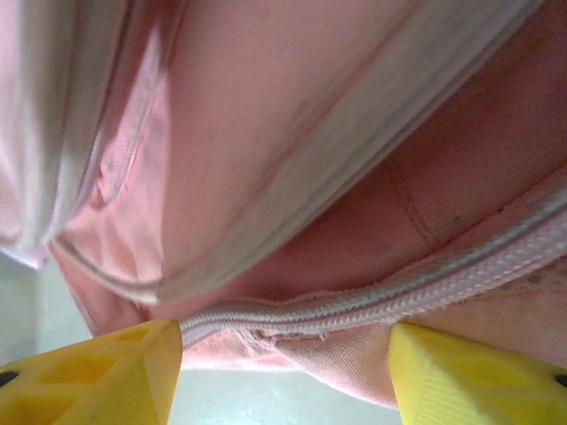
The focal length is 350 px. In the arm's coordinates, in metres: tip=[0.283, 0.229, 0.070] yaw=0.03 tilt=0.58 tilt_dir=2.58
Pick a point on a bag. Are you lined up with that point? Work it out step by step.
Bag: at (278, 238)
Spot straight below the gripper: (296, 327)
Gap right in the picture ≈ -0.008 m
Gap up in the picture ≈ 0.024 m
Picture right, in the arm's axes = (cos(yaw), sin(yaw)) = (cos(0.03), sin(0.03)) = (1.000, 0.030)
Picture up, in the arm's axes = (-sin(yaw), cos(yaw)) = (-0.030, 1.000)
Move = gap right × picture right + gap up × picture up = -0.008 × (1.000, 0.030) + 0.024 × (-0.030, 1.000) = (-0.009, 0.024) m
Target = tip + move = (0.283, 0.229) + (-0.009, 0.024) = (0.274, 0.253) m
Distance to move = √((-0.009)² + 0.024²) = 0.026 m
Lined up (within 0.02 m)? 0.026 ≥ 0.02, so no
